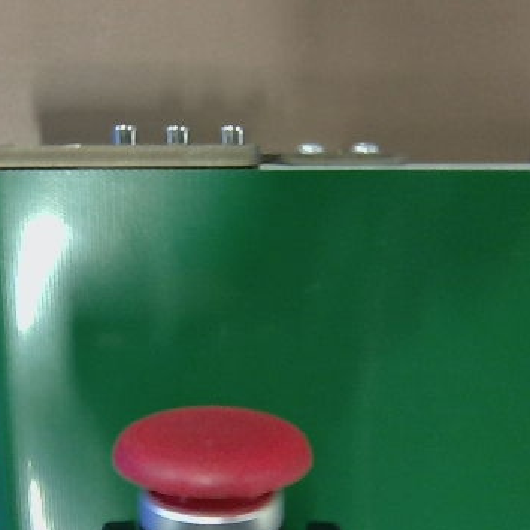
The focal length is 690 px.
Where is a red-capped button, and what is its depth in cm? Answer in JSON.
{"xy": [211, 451], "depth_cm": 14.2}
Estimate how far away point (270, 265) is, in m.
0.188
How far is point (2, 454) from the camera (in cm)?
20.1
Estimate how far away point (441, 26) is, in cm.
23.8
